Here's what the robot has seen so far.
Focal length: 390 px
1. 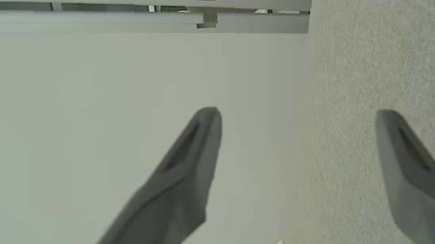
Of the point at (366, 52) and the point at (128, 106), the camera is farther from the point at (128, 106).
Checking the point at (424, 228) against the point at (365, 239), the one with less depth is the point at (424, 228).
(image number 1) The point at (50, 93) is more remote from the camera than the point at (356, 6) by 554 mm.
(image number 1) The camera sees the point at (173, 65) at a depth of 786 mm.
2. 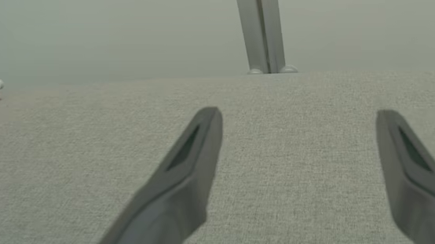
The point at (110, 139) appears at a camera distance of 400 mm.
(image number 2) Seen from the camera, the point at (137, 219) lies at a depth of 78 mm.
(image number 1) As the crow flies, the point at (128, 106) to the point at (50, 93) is 144 mm.
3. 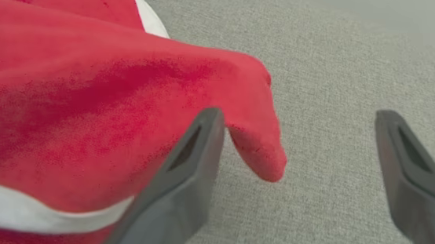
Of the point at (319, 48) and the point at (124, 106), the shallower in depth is the point at (124, 106).
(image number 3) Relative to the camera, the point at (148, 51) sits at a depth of 131 mm.
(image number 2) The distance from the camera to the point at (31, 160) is 399 mm.
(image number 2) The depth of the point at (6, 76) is 962 mm.
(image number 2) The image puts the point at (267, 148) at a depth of 333 mm.
